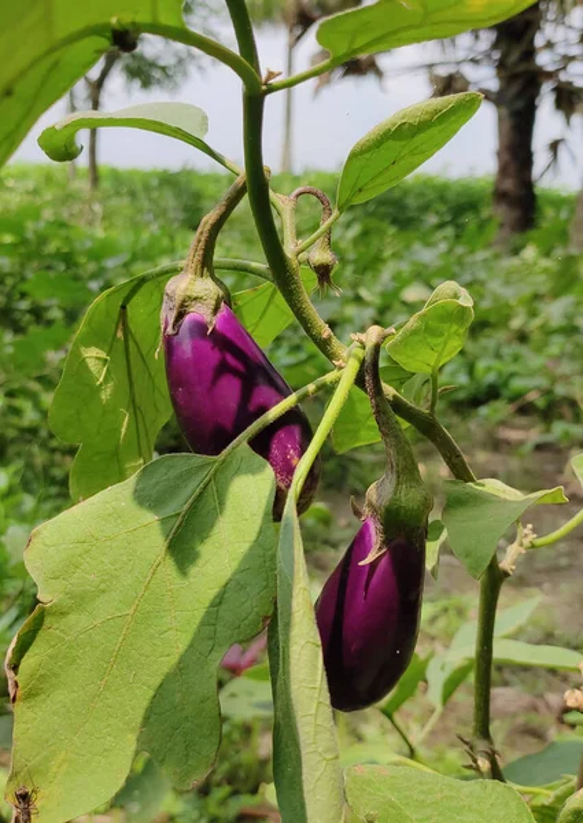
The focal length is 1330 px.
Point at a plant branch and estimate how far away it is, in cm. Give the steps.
Pixel: (486, 667)
Edge pixels: (491, 777), (494, 557)
Size in the image = √((494 − 491)² + (777 − 557)²) = 220 px
Actual size ≈ 13.0 cm
Distance from the camera = focal length × actual size / size in the image = 1330 × 13.0 / 220 = 78.6 cm
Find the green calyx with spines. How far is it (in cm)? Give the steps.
Pixel: (401, 472)
Edge pixels: (371, 327), (403, 535)
Size in the image = √((403 − 371)² + (535 − 327)²) = 210 px
Actual size ≈ 10.4 cm
Distance from the camera = focal length × actual size / size in the image = 1330 × 10.4 / 210 = 65.9 cm
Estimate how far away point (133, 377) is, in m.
0.77
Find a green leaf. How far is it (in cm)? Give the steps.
Pixel: (113, 388)
Edge pixels: (93, 493), (135, 279)
Size in the image = √((135 − 93)² + (493 − 279)²) = 218 px
Actual size ≈ 12.6 cm
Distance from the camera = focal length × actual size / size in the image = 1330 × 12.6 / 218 = 76.9 cm
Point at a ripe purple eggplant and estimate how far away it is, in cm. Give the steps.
Pixel: (376, 568)
Edge pixels: (362, 708), (384, 332)
Size in the image = √((384 − 362)² + (708 − 332)²) = 377 px
Actual size ≈ 18.4 cm
Distance from the camera = focal length × actual size / size in the image = 1330 × 18.4 / 377 = 64.9 cm
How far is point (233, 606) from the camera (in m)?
0.61
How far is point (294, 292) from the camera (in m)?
0.65
